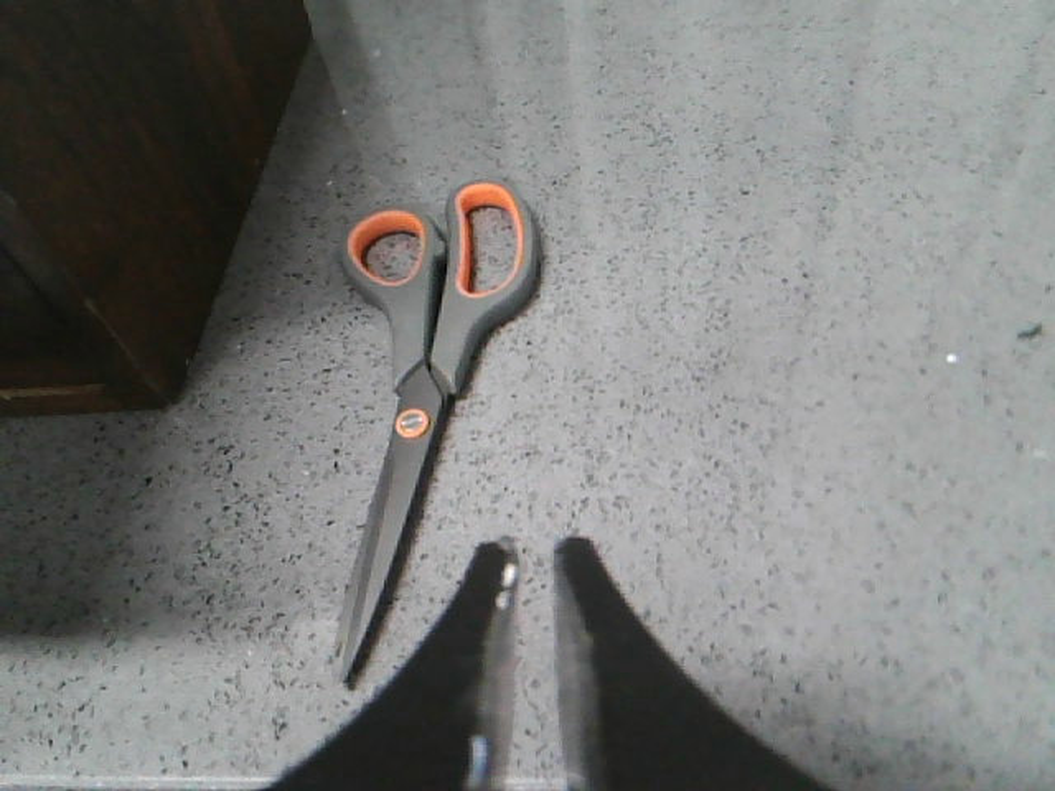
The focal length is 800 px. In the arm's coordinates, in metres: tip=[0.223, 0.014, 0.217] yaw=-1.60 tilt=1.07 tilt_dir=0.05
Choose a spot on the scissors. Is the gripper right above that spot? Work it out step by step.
Scissors: at (421, 388)
Spot straight below the gripper: (607, 788)
Gap right in the picture: about -0.051 m
Gap up in the picture: about 0.123 m
Picture right, in the arm's axes = (cos(yaw), sin(yaw)) = (cos(-1.60), sin(-1.60)) = (-0.029, -1.000)
Picture up, in the arm's axes = (-sin(yaw), cos(yaw)) = (1.000, -0.029)
Move = gap right * picture right + gap up * picture up = -0.051 * (-0.029, -1.000) + 0.123 * (1.000, -0.029) = (0.124, 0.047) m
Target = tip + move = (0.223, 0.014) + (0.124, 0.047) = (0.347, 0.061) m
Length of the move = sqrt(0.124^2 + 0.047^2) = 0.133 m
Lined up (within 0.02 m)? 0.133 >= 0.02, so no
